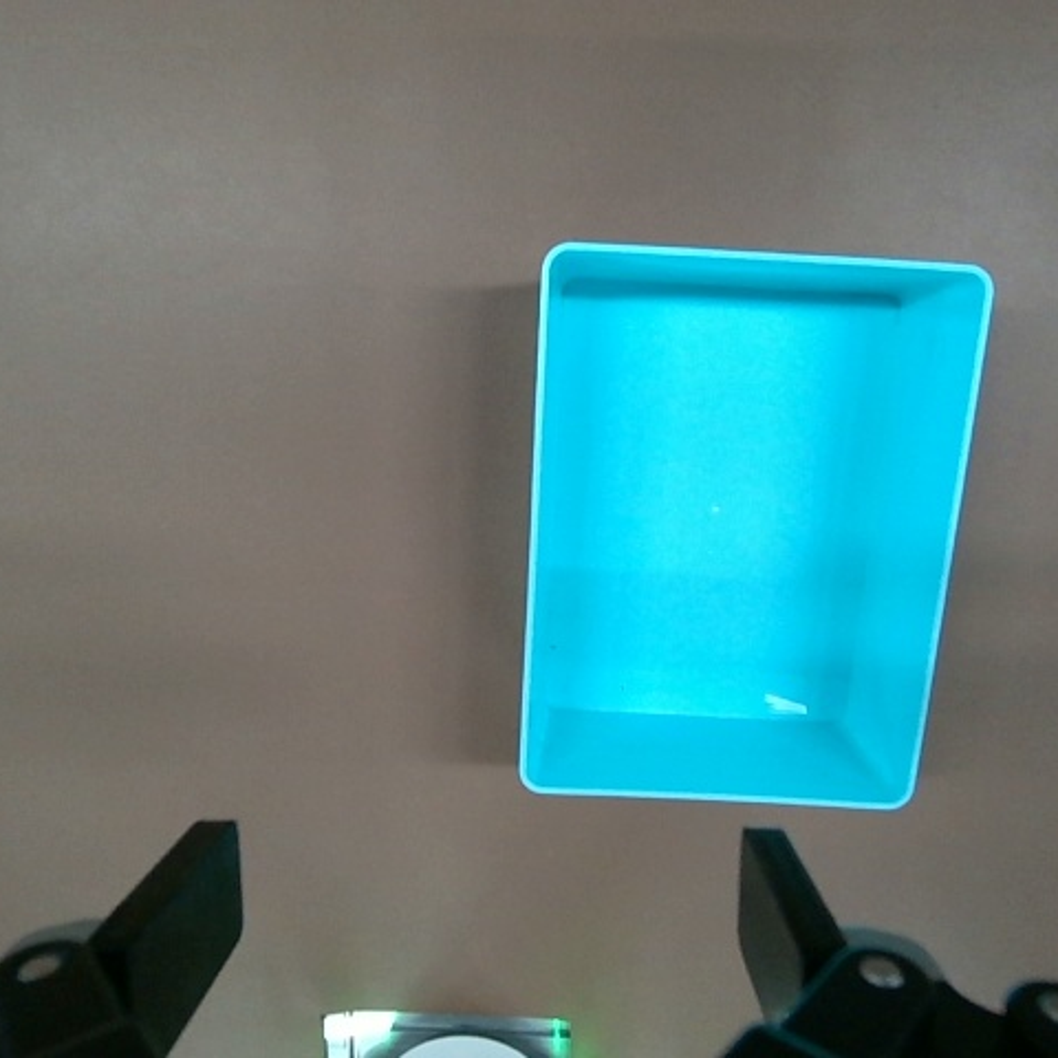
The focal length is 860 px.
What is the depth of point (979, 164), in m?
0.521
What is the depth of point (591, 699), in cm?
61.0
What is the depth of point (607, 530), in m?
0.580
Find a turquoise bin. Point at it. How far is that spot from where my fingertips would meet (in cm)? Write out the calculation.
Where the fingertips would meet: at (497, 842), depth ≈ 16.4 cm
Turquoise bin: at (757, 417), depth ≈ 56.1 cm
Forward = object depth - fingertip depth = 56.1 - 16.4 = 39.7 cm
Right of the fingertips ≈ 14.4 cm
Down from the fingertips ≈ -13.5 cm
Straight-line distance = sqrt(forward^2 + right^2 + down^2) = sqrt(39.7^2 + 14.4^2 + (-13.5)^2) = 44.3 cm
